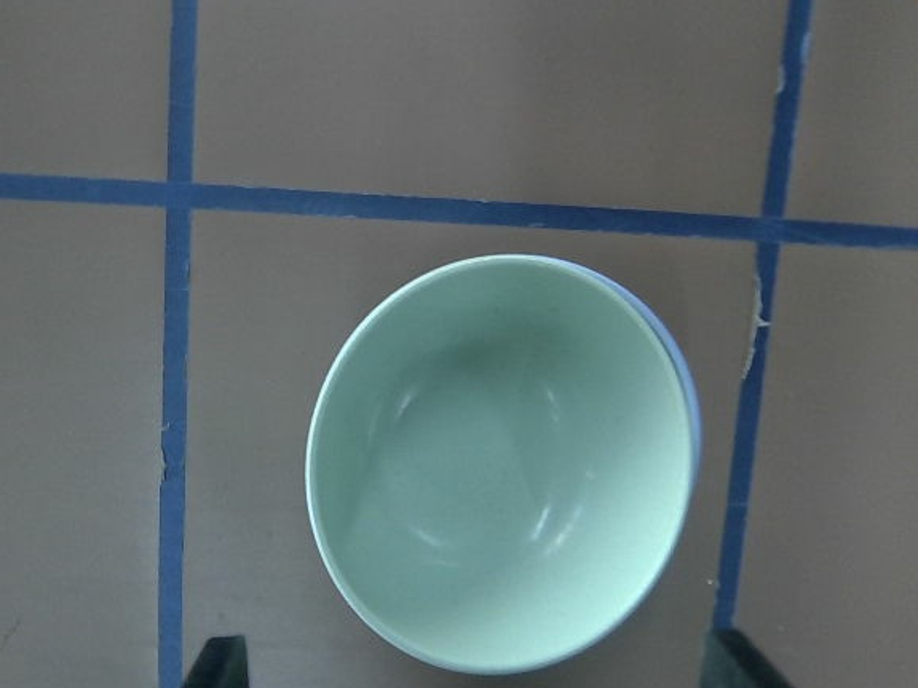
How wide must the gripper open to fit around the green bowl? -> 13.4 cm
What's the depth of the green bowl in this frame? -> 30.7 cm
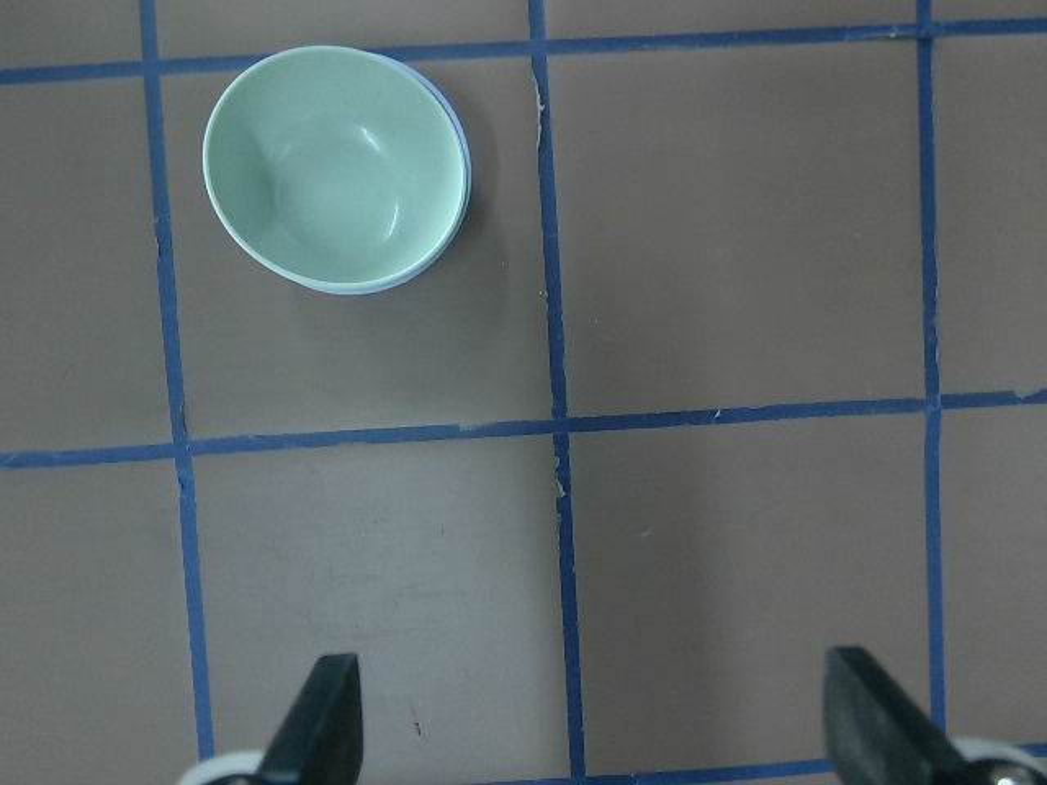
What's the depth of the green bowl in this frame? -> 46.8 cm
